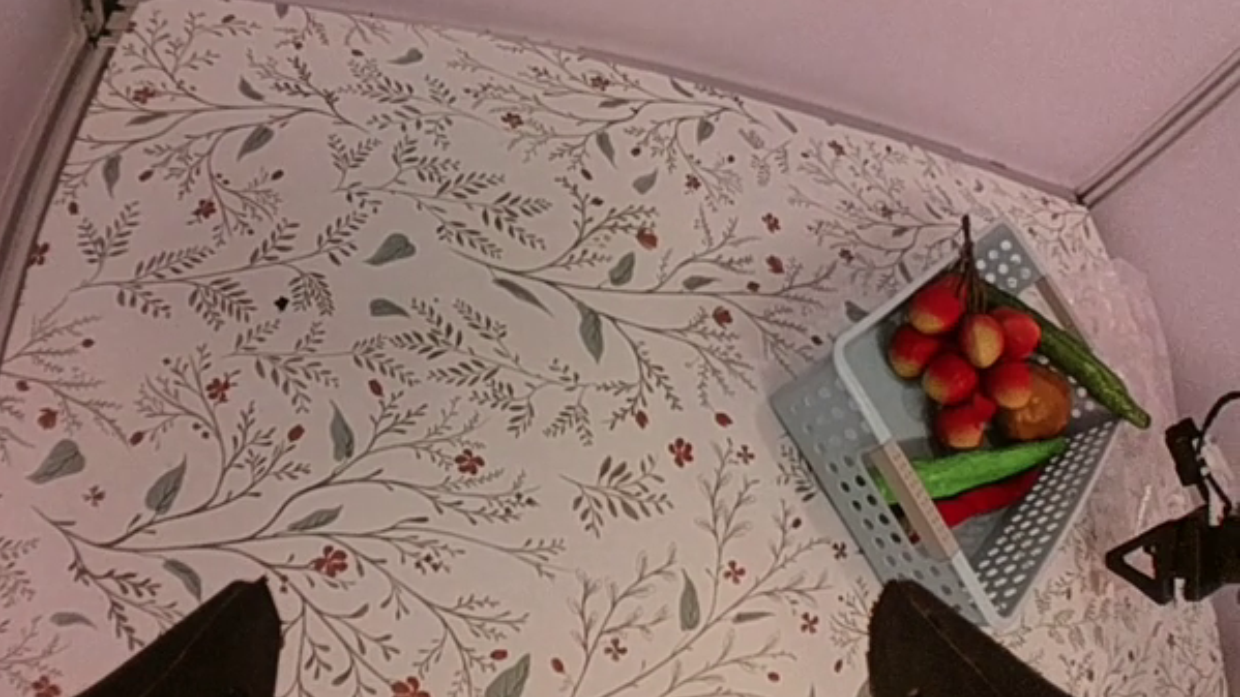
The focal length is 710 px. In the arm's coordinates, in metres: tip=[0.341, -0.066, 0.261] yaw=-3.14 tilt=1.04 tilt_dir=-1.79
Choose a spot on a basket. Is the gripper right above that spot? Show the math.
Basket: at (851, 416)
Spot straight below the gripper: (388, 645)
Offset right in the picture ~ 0.241 m
Offset up in the picture ~ 0.126 m
Picture right, in the arm's axes = (cos(yaw), sin(yaw)) = (cos(-3.14), sin(-3.14)) = (-1.000, -0.002)
Picture up, in the arm's axes = (-sin(yaw), cos(yaw)) = (0.002, -1.000)
Move = offset right * picture right + offset up * picture up = 0.241 * (-1.000, -0.002) + 0.126 * (0.002, -1.000) = (-0.241, -0.126) m
Goal = tip + move = (0.341, -0.066) + (-0.241, -0.126) = (0.100, -0.192) m
Length of the move = sqrt((-0.241)**2 + (-0.126)**2) = 0.272 m
Lined up (within 0.02 m)? 0.272 >= 0.02, so no
